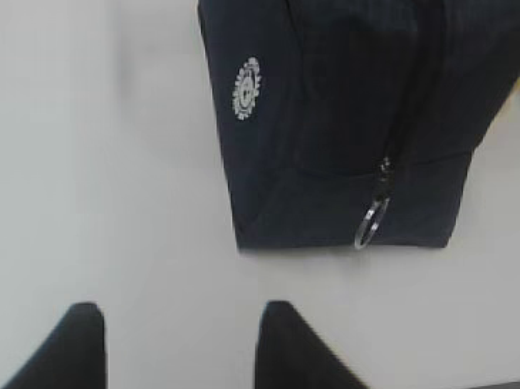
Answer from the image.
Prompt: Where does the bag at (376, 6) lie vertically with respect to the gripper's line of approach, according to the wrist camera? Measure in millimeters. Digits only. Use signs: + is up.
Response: 32

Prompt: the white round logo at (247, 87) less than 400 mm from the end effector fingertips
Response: yes

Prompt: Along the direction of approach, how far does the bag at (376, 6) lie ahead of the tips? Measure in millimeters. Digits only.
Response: 187

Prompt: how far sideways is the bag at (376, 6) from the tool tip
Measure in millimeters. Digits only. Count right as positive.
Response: 81

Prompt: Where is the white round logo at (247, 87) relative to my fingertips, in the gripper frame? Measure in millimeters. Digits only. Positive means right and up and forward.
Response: [41, -26, 281]

